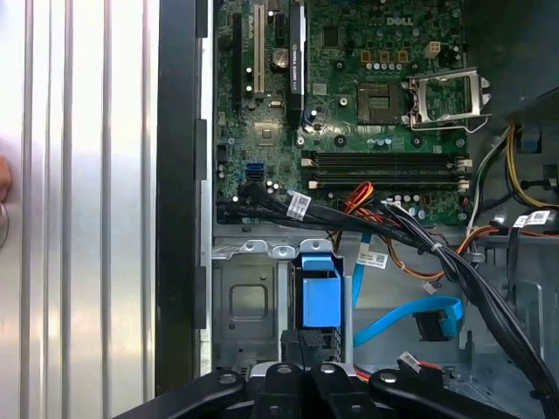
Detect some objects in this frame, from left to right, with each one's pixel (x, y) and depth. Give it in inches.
- green computer motherboard: [313, 99], 13.3 in
- blue plastic drive caddy: [322, 306], 7.4 in

